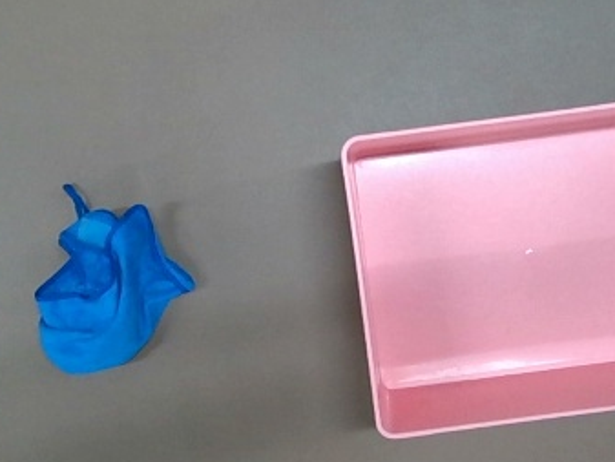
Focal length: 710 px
The distance from the camera to the spot at (x=486, y=19) is 625 mm.
The distance from the camera to the spot at (x=77, y=366) is 637 mm.
The distance from the camera to the spot at (x=530, y=457) is 648 mm.
The distance from the camera to the spot at (x=303, y=90) is 637 mm.
The distance from the camera to the spot at (x=265, y=404) is 659 mm.
The distance from the camera to the spot at (x=378, y=305) is 647 mm.
The picture puts the spot at (x=531, y=450) at a depth of 648 mm.
